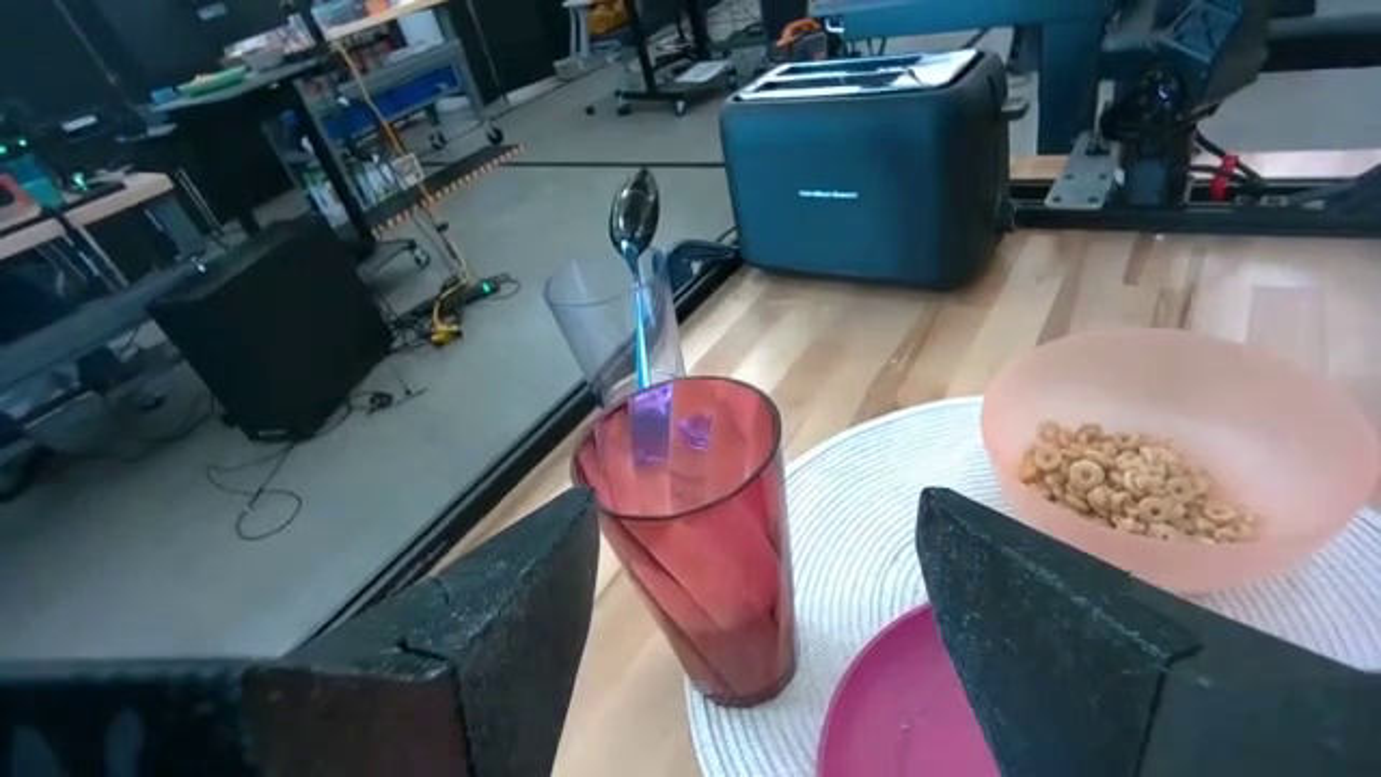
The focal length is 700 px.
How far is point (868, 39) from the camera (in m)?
1.14
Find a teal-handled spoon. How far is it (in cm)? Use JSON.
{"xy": [639, 281], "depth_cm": 46.8}
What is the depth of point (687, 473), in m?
0.34
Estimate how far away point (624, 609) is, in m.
0.43
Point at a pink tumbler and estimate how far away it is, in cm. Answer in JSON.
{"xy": [702, 529], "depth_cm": 26.6}
